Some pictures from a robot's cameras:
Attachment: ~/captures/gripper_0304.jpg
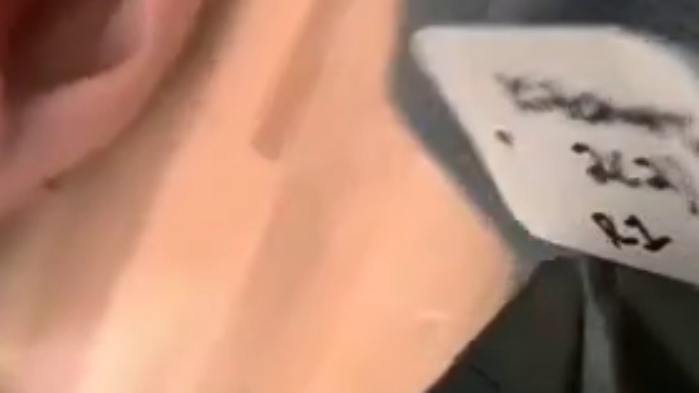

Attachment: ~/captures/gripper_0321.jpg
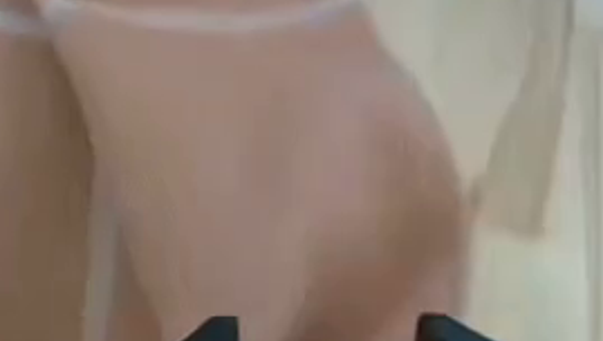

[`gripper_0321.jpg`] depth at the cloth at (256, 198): 169 millimeters
